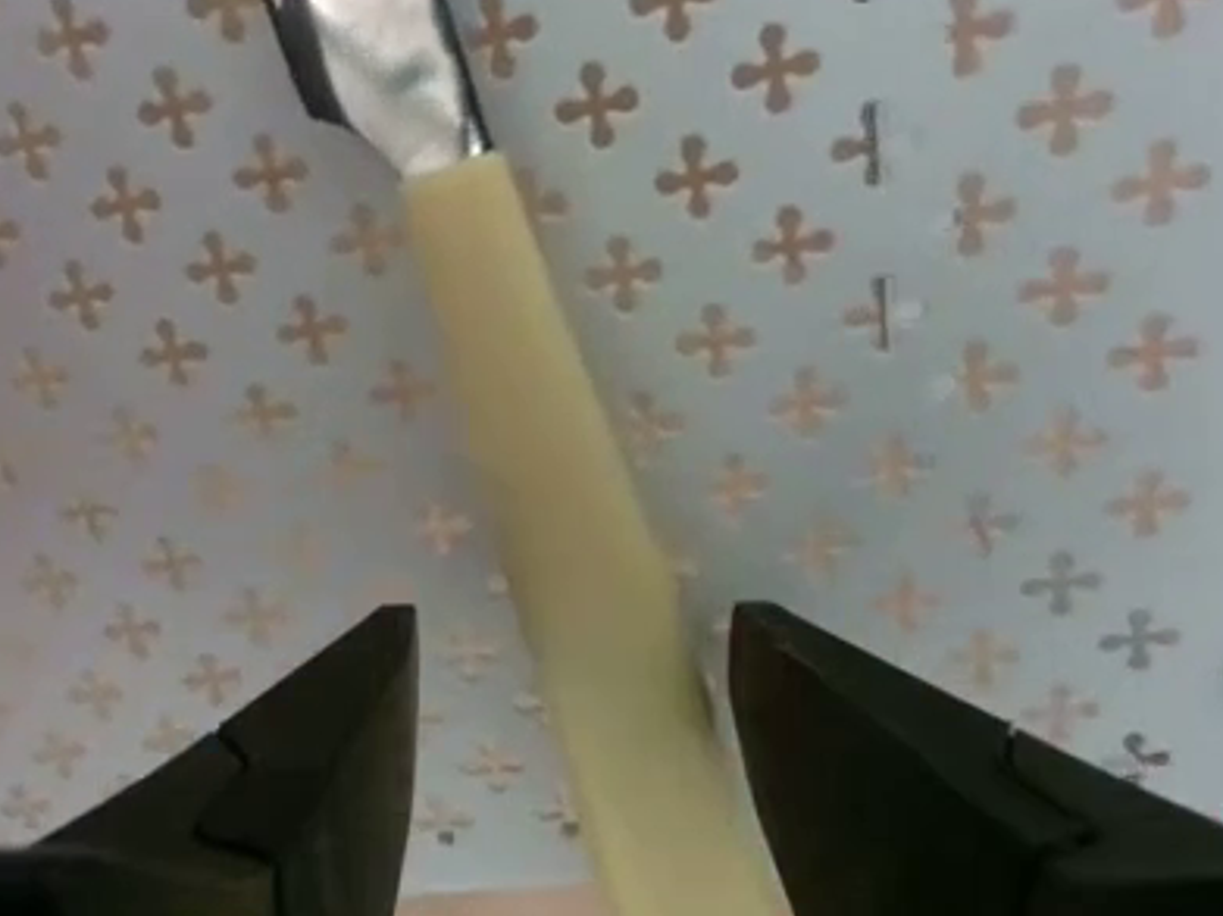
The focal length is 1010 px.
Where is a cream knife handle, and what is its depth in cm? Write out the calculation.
Position in the image: (689, 876)
Endpoints: (522, 626), (674, 578)
Size in the image = √((674 − 522)² + (626 − 578)²) = 159 px
Physical size ≈ 1.7 cm
Distance from the camera = focal length × physical size ÷ size in the image = 1010 × 1.7 ÷ 159 = 10.8 cm
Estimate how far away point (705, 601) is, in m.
0.11
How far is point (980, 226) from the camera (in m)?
0.09
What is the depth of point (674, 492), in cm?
10.8
